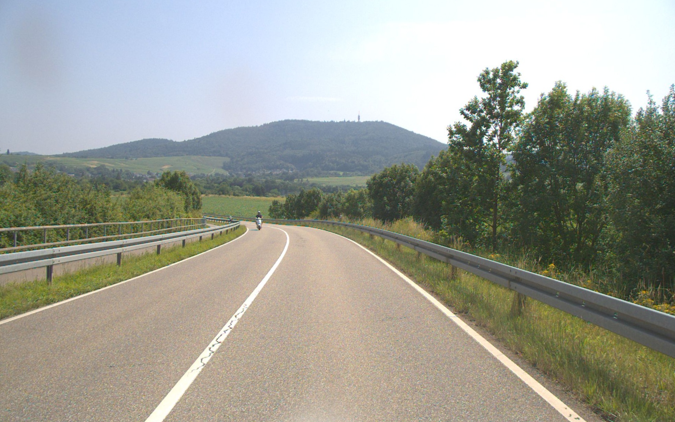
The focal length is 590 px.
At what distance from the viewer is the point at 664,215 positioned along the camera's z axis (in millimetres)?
9657

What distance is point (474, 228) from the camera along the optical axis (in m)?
19.3

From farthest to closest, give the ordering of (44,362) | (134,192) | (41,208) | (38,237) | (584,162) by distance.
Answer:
(134,192) → (41,208) → (38,237) → (584,162) → (44,362)

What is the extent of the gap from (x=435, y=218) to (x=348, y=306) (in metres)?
23.3

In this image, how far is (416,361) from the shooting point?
5843 mm

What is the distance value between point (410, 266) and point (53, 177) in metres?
17.2

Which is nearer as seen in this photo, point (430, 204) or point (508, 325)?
point (508, 325)

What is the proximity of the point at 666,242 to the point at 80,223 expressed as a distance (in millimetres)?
22799

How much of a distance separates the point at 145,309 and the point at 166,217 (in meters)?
33.0

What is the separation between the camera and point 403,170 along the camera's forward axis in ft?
157

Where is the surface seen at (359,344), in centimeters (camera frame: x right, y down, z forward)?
(24, 143, 658)

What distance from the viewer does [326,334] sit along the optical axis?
23.4 ft

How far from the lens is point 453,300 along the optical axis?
9632 millimetres

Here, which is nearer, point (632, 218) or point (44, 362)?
point (44, 362)

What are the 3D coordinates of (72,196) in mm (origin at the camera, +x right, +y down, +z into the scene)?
(-11493, -602, 25384)

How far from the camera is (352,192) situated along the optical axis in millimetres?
64320

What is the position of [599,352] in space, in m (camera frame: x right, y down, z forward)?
(2.24, 1.15, 4.99)

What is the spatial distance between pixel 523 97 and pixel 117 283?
47.9 ft

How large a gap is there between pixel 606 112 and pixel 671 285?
10770 millimetres

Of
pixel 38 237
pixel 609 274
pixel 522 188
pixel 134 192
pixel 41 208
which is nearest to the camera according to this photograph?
pixel 609 274

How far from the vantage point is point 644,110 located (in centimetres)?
1106

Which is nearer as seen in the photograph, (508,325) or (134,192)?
(508,325)

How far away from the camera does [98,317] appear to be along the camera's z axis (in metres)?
8.30
